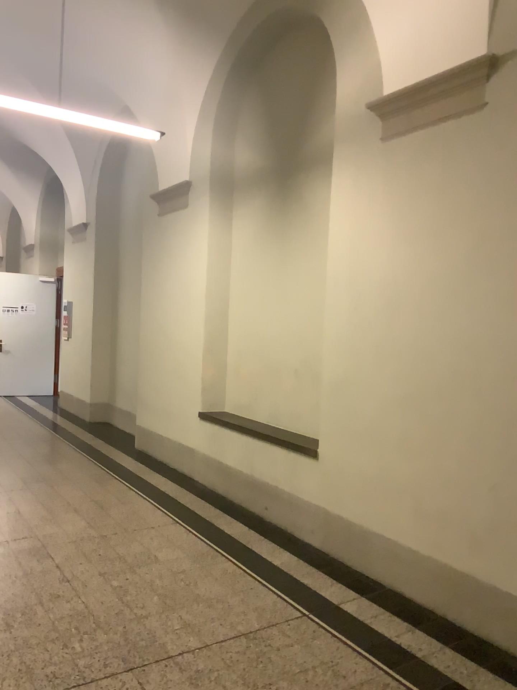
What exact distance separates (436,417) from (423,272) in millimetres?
857

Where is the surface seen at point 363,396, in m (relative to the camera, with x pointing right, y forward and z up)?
(0.70, 3.78, -0.39)

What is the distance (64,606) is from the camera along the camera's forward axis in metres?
3.07

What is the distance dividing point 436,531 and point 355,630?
0.71 meters

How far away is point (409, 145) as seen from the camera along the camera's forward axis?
3498 millimetres

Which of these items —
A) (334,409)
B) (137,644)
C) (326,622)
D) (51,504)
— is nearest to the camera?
(137,644)

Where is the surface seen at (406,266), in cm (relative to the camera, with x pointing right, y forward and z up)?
(91, 349, 43)

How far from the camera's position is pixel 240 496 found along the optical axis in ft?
16.4

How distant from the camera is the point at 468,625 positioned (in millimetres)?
3064

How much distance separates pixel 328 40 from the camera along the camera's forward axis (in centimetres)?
441

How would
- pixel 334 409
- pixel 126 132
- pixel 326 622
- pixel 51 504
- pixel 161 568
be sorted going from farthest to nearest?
pixel 51 504 > pixel 126 132 > pixel 334 409 > pixel 161 568 > pixel 326 622

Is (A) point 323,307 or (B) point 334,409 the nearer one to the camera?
(B) point 334,409

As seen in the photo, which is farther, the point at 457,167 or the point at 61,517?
the point at 61,517

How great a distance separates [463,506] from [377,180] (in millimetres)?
2063

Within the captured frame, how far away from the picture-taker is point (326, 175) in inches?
181

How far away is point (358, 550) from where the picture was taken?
3762 mm

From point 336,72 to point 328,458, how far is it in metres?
2.74

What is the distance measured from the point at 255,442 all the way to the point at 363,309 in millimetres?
1664

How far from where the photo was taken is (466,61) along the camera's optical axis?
3174 mm

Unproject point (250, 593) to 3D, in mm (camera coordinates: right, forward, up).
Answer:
(-41, 3354, -1501)

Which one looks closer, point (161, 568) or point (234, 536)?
point (161, 568)

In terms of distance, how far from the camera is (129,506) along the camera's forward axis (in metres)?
4.72

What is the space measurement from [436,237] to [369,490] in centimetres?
166
